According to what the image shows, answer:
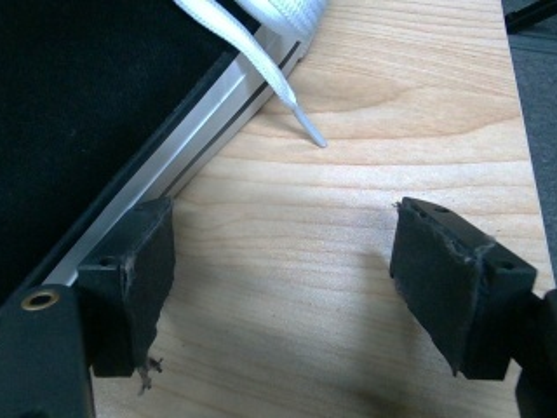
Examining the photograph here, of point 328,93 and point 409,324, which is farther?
point 328,93

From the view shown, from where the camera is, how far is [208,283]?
0.104m

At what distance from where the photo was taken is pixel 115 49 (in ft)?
0.251

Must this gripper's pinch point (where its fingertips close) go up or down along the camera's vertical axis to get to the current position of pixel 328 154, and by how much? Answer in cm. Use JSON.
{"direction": "up", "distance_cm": 2.5}

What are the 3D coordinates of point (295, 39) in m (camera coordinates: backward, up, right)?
(-0.101, 0.045, 0.004)

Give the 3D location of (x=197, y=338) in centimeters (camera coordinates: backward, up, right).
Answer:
(-9.7, -3.4, -2.1)

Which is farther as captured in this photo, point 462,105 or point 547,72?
point 547,72

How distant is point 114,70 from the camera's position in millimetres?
77

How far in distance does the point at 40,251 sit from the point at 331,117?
102mm

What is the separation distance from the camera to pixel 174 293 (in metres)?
0.102

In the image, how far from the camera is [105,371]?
0.066 metres

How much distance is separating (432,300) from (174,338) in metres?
0.062

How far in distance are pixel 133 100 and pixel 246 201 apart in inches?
1.87

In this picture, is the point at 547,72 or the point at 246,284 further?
the point at 547,72

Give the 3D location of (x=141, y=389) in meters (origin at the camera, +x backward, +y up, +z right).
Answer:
(-0.088, -0.043, -0.033)

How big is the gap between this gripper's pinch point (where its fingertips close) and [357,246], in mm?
24

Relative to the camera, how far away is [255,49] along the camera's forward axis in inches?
4.10

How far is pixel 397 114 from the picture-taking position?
14.0 centimetres

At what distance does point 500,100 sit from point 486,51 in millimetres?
28

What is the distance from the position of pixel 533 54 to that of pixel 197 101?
1.450 metres

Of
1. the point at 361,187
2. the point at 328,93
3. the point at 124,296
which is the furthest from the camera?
the point at 328,93

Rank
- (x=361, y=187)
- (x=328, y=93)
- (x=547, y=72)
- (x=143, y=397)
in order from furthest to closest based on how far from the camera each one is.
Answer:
1. (x=547, y=72)
2. (x=328, y=93)
3. (x=361, y=187)
4. (x=143, y=397)

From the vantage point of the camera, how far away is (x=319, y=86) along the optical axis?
0.478 ft

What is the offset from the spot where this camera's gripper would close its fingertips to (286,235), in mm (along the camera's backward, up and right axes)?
(-1, -2, 3)

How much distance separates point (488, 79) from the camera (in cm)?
15.3

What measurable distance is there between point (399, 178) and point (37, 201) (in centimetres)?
10.3

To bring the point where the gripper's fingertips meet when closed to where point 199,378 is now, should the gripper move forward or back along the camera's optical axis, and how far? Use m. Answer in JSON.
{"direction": "back", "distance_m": 0.021}
